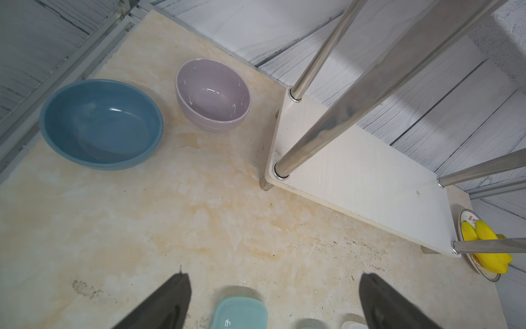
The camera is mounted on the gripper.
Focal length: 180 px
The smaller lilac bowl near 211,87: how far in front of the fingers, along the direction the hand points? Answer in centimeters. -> Approx. 28.7 cm.
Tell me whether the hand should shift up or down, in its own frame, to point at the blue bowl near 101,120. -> Shift up.
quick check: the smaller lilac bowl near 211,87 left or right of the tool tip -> Confirmed: left.
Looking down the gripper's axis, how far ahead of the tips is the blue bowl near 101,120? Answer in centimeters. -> 19.4 cm or so.
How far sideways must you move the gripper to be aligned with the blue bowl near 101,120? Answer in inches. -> It's 9.1 in to the left.
